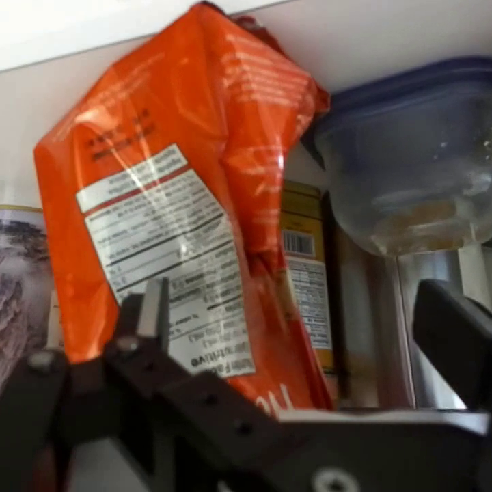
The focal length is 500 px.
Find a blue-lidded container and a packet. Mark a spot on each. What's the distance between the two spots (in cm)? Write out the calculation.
Blue-lidded container: at (421, 157), depth ≈ 18.0 cm
Packet: at (196, 225), depth ≈ 15.8 cm
Difference across the image ≈ 8.5 cm
Depth difference = 18.0 − 15.8 = 2.2 cm
Total distance = √(difference across the image² + depth difference²) = √(8.5² + 2.2²) = 8.8 cm
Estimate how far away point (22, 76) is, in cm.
18.5
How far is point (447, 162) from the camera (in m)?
0.177
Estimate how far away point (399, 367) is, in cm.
22.8
